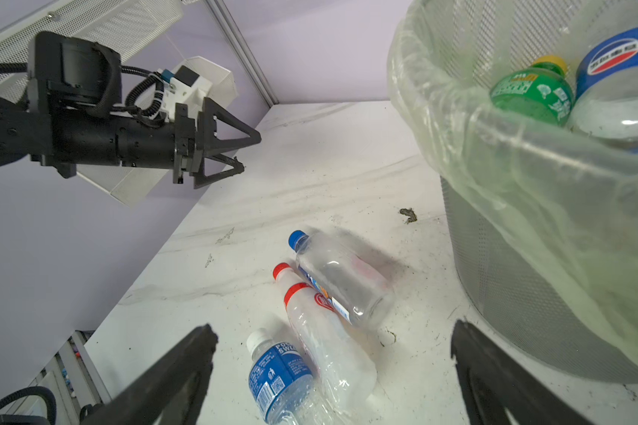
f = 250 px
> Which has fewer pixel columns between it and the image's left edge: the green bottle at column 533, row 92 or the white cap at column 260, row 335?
the white cap
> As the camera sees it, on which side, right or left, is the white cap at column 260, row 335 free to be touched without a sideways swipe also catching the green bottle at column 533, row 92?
left
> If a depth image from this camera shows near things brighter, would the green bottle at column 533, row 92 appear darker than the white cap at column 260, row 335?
no
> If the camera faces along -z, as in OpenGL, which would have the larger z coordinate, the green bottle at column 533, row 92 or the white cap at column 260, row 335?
the green bottle
